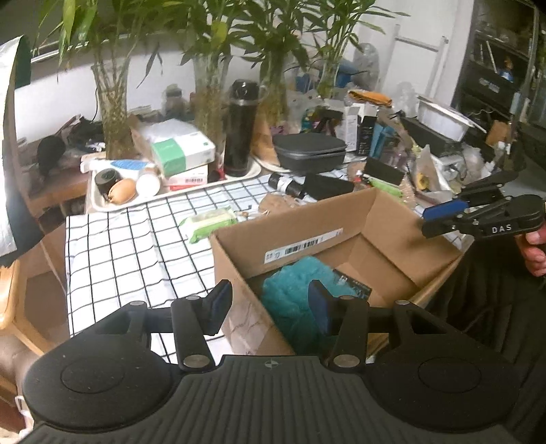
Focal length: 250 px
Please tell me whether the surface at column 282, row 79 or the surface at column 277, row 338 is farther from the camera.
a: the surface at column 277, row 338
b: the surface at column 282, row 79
b: the surface at column 282, row 79
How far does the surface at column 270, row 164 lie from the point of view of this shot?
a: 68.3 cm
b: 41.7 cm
a: 68.3 cm
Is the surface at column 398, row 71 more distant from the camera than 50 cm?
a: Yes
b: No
a: Yes
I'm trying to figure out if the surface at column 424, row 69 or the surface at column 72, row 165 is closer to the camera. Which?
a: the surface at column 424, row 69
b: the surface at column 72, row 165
b: the surface at column 72, row 165
